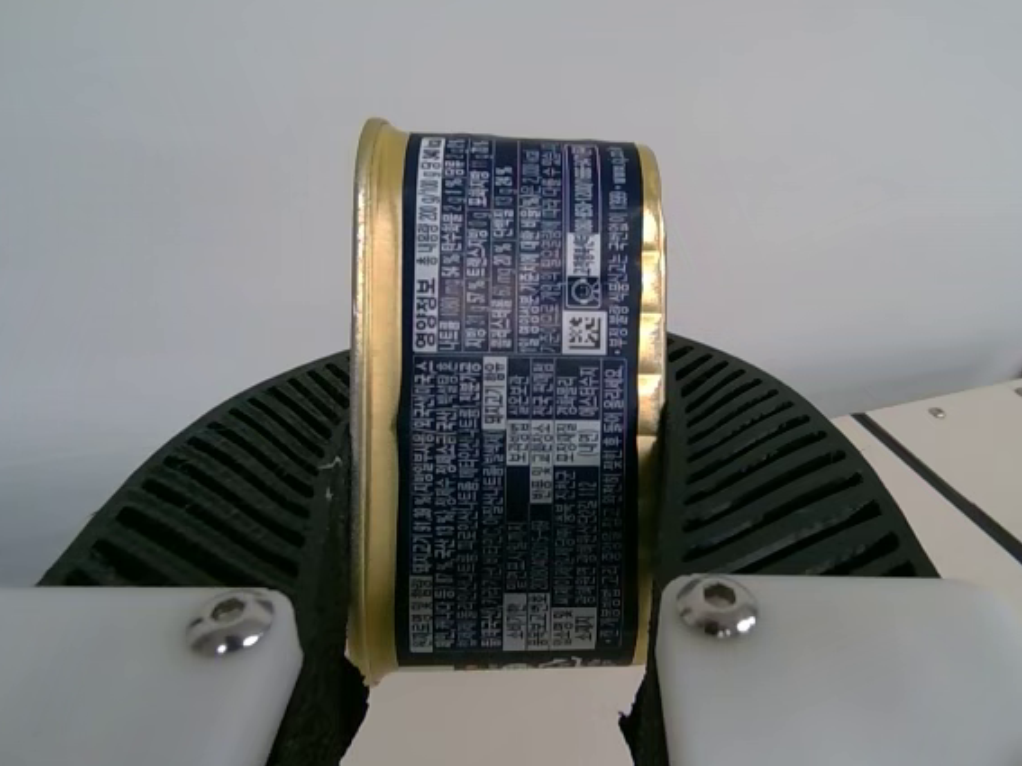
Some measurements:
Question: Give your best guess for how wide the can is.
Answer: Best guess: 1.8 inches.

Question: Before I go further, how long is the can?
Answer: It comes to about 3.1 inches.

